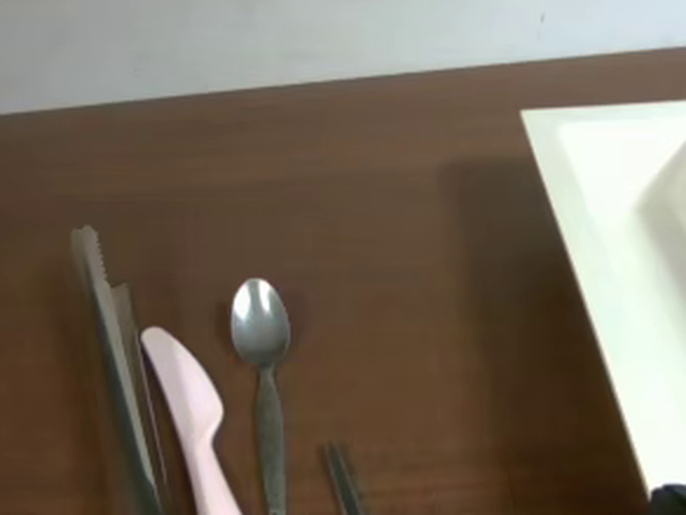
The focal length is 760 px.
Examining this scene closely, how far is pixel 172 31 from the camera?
1.941ft

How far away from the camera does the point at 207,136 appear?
0.559 metres

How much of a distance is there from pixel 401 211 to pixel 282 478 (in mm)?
199

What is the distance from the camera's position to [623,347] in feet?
0.920

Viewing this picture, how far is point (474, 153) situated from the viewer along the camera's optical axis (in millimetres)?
504

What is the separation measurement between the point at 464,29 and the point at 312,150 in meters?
0.172

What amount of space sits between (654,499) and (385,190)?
1.260 feet

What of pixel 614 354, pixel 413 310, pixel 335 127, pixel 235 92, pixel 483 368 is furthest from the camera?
pixel 235 92

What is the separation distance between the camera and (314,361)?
35.6 centimetres

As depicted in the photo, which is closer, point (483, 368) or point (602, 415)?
point (602, 415)

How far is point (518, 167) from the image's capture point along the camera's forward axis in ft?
1.591

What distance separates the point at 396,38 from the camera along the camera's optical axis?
23.67 inches

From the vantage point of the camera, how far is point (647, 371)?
27.1 cm

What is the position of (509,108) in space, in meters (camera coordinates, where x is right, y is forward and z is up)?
(0.117, 0.550, 0.105)

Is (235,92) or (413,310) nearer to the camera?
(413,310)

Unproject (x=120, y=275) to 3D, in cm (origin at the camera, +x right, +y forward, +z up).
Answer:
(-12.7, 42.5, -1.0)

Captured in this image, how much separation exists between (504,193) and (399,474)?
0.215m

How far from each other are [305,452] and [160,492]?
0.198 ft

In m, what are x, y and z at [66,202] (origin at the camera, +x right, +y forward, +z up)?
(-0.186, 0.499, 0.037)

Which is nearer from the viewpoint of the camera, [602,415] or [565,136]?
[602,415]

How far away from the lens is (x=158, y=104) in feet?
2.020

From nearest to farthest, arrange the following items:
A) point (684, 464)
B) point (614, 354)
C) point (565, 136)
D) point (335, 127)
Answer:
1. point (684, 464)
2. point (614, 354)
3. point (565, 136)
4. point (335, 127)

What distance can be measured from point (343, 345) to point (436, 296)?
0.188ft
